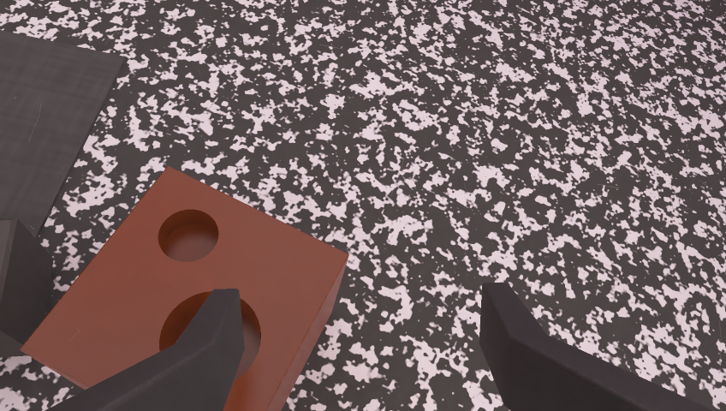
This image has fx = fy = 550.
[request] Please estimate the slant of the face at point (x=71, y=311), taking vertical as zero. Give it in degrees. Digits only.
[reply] 90
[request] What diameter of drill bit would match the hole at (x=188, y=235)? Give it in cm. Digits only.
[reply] 1.9
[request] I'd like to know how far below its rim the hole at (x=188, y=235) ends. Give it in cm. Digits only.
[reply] 1.0
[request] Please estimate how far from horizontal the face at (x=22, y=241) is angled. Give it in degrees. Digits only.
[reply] 90
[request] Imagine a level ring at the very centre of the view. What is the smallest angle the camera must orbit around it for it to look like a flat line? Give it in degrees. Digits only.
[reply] 60
